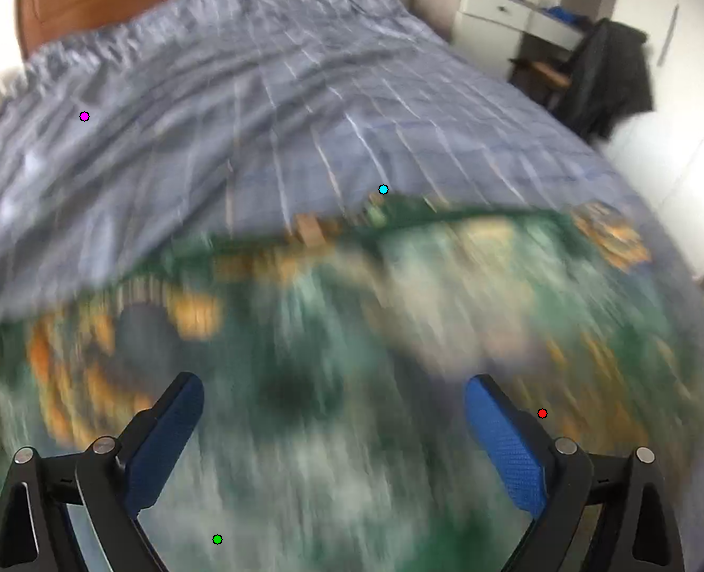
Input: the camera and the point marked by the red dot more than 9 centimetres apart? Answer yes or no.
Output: yes
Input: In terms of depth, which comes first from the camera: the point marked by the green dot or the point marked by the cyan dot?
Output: point marked by the green dot
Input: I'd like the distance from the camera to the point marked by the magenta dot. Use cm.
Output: 35.7
